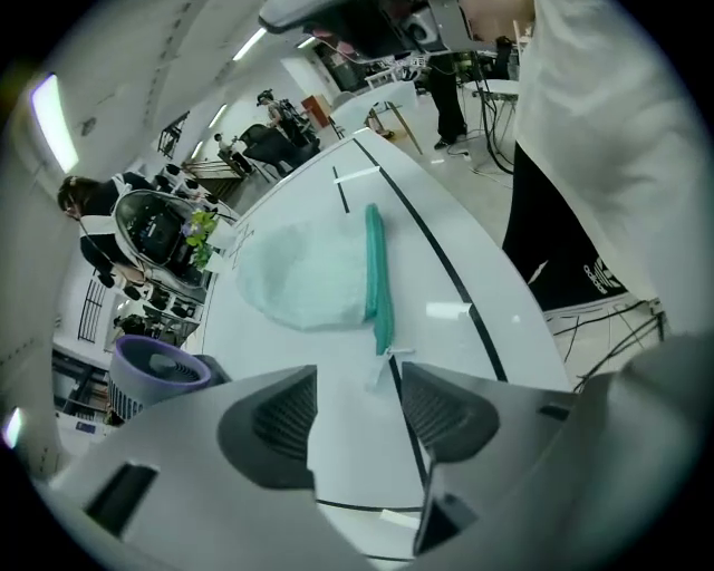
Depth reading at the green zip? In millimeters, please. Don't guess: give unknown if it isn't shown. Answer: 160 mm
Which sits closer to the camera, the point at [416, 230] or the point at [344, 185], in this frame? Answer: the point at [416, 230]
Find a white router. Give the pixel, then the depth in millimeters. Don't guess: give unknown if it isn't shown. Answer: unknown
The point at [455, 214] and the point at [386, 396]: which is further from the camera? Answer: the point at [455, 214]
